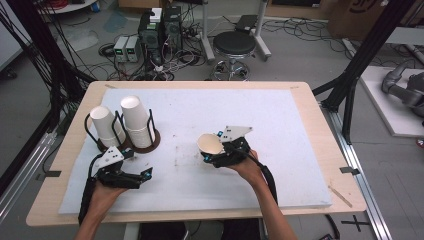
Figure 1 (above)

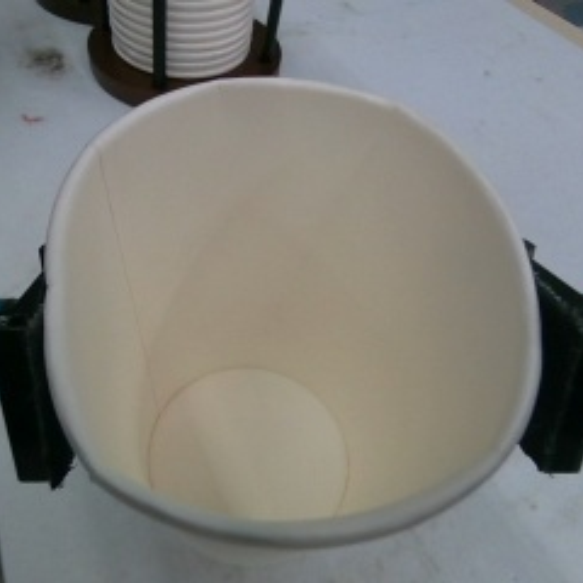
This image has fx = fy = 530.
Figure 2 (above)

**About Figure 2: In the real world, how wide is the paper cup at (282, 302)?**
approximately 7.4 centimetres

